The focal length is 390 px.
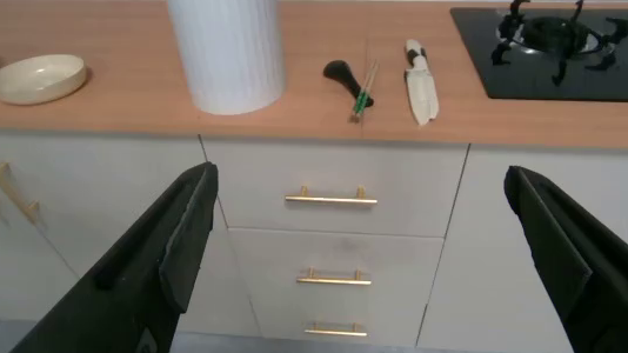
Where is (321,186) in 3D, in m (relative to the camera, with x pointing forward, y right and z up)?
(0.606, 0.014, -0.016)

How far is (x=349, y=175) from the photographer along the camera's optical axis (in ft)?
1.923

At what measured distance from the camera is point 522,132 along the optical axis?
19.74 inches

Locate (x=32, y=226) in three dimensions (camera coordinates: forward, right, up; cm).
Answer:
(79.5, -56.1, -10.1)

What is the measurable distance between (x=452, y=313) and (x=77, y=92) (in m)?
0.834

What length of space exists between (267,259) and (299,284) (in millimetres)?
102

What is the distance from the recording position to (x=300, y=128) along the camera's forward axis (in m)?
0.525

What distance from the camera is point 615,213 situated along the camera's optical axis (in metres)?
0.577

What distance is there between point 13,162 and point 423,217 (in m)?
0.688

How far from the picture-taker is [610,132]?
0.494 meters

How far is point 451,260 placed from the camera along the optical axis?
70.1cm

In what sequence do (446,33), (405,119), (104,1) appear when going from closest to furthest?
(405,119), (446,33), (104,1)

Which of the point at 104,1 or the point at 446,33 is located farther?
the point at 104,1

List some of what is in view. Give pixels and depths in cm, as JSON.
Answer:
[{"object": "drawers", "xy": [332, 198], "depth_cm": 60.8}]

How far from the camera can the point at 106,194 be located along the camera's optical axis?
0.685 m

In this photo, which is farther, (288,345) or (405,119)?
(288,345)

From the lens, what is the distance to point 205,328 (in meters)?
1.018

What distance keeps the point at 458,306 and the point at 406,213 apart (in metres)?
0.327
